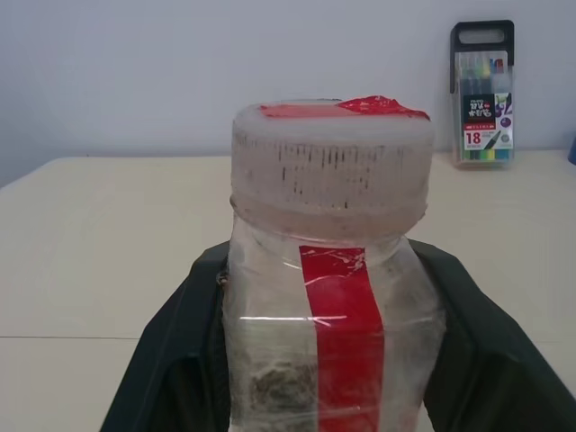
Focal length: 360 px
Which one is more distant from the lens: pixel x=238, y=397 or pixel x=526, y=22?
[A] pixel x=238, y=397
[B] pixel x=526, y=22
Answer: [B] pixel x=526, y=22
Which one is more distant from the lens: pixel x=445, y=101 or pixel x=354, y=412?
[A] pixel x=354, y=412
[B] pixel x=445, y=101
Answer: [B] pixel x=445, y=101
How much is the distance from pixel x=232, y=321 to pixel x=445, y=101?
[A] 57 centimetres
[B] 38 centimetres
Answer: [A] 57 centimetres
